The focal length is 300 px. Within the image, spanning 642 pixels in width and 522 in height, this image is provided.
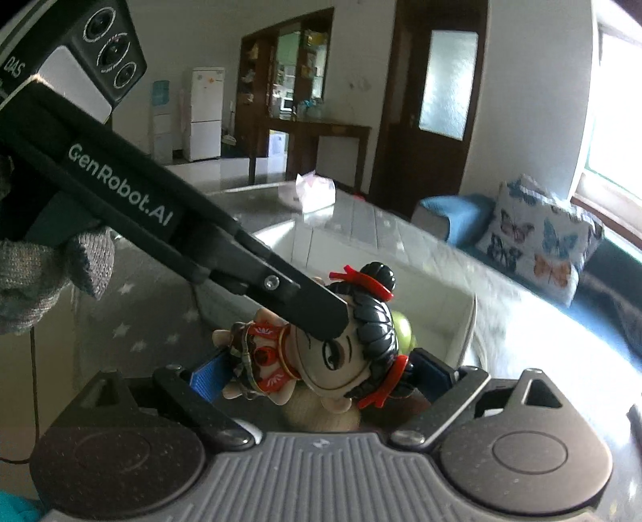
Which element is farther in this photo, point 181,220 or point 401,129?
point 401,129

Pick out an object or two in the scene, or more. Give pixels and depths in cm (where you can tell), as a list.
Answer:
- tissue box (315, 193): 66.7 cm
- beige toy (321, 414)

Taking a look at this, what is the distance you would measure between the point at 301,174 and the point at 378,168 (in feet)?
3.498

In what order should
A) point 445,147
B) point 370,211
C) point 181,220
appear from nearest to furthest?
point 181,220, point 370,211, point 445,147

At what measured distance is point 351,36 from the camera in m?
2.132

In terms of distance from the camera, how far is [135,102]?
3.098m

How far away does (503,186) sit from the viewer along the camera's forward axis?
4.539ft

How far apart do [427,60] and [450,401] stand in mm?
2792

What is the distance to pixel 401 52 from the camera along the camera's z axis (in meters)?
1.914

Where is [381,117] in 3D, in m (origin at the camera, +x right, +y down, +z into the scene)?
(0.515, -1.375, 2.262)

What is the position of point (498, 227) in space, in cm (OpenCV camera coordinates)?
(95.0, -27.1, 138.4)

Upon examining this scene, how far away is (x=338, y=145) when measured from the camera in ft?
8.890

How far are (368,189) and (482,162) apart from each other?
3.729ft

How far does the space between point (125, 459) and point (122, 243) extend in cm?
55.7

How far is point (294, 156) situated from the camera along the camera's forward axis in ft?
10.543

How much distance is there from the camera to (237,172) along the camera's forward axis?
366.0cm

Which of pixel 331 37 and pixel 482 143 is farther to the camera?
pixel 331 37

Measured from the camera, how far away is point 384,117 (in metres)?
2.235
